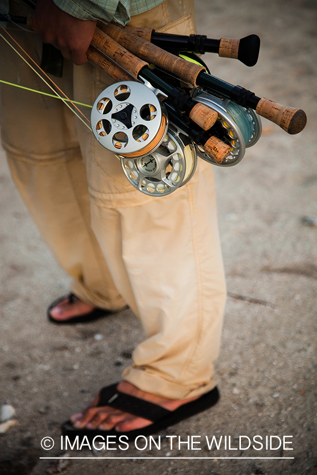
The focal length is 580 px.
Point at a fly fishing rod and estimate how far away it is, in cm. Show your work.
Position in the image: (208, 81)
Edge pixels: (99, 27), (304, 127)
Apparent span = √((304 - 99)² + (127 - 27)²) = 228 px
True span ≈ 29.9 cm
Distance from the camera = focal length · true span / apparent span = 580 · 29.9 / 228 = 76.1 cm
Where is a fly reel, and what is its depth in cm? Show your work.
Position in the image: (129, 119)
Edge pixels: (101, 92), (156, 147)
Apparent span = √((156 - 101)² + (147 - 92)²) = 78 px
True span ≈ 10.3 cm
Distance from the camera = focal length · true span / apparent span = 580 · 10.3 / 78 = 76.6 cm
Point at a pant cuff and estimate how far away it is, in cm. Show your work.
Position in the image: (165, 385)
Edge pixels: (122, 375), (211, 390)
Apparent span = √((211 - 122)² + (390 - 375)²) = 90 px
True span ≈ 15.2 cm
Distance from the camera = focal length · true span / apparent span = 580 · 15.2 / 90 = 98.0 cm
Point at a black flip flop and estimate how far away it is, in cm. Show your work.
Position in the image: (141, 411)
Edge pixels: (62, 425), (216, 402)
Apparent span = √((216 - 62)² + (425 - 402)²) = 156 px
True span ≈ 26.7 cm
Distance from the camera = focal length · true span / apparent span = 580 · 26.7 / 156 = 99.3 cm
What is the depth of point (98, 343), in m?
1.20
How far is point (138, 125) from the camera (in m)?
0.77
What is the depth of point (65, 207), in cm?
111.4
